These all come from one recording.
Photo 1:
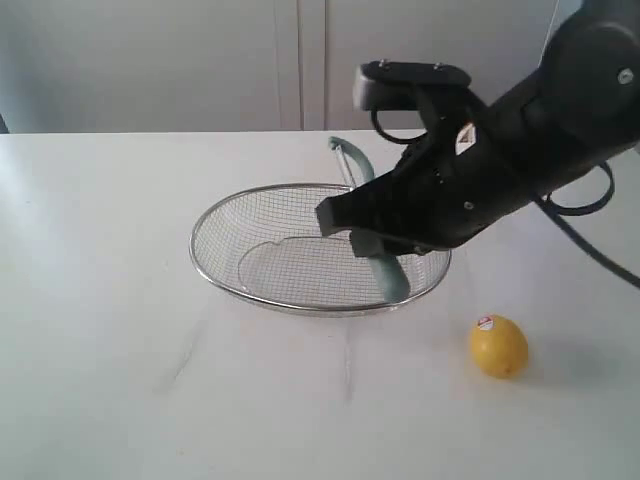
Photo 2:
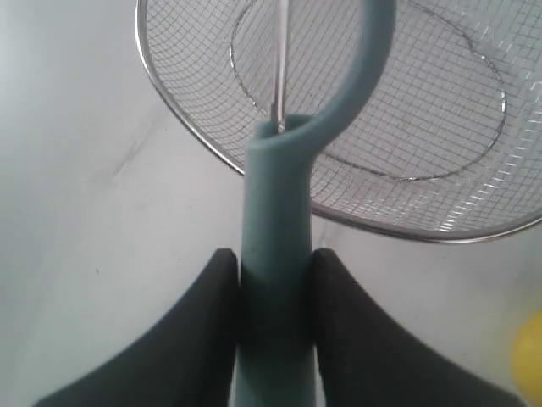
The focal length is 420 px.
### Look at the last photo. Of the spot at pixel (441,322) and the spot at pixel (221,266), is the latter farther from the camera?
no

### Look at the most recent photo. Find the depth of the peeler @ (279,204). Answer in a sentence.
The z-distance from the camera to the peeler @ (279,204) is 109 millimeters.

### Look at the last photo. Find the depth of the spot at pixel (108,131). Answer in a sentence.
The distance between the camera and the spot at pixel (108,131) comes out to 365 millimeters.

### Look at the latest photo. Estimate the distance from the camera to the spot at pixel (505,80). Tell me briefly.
The depth at the spot at pixel (505,80) is 295 millimeters.

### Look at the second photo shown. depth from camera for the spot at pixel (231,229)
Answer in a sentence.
In camera coordinates, the spot at pixel (231,229) has a depth of 323 millimeters.

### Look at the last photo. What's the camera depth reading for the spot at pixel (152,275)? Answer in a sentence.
The spot at pixel (152,275) has a depth from the camera of 330 millimeters.

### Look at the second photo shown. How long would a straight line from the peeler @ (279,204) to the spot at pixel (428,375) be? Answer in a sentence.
The Euclidean distance from the peeler @ (279,204) to the spot at pixel (428,375) measures 54 millimeters.

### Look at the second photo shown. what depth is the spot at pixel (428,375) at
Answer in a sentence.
The spot at pixel (428,375) lies at roughly 66 millimeters from the camera.

